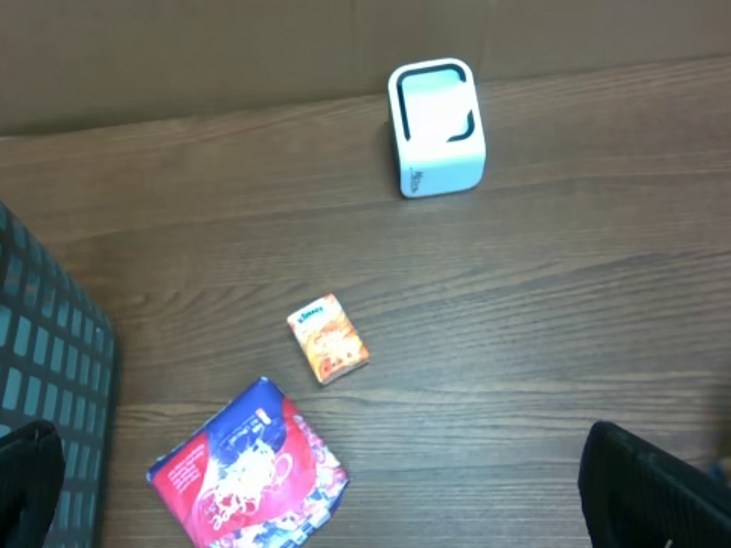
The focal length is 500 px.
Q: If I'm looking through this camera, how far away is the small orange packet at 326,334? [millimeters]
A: 475 millimeters
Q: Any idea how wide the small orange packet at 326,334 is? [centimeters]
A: 5.4 centimeters
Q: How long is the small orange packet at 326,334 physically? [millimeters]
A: 76 millimeters
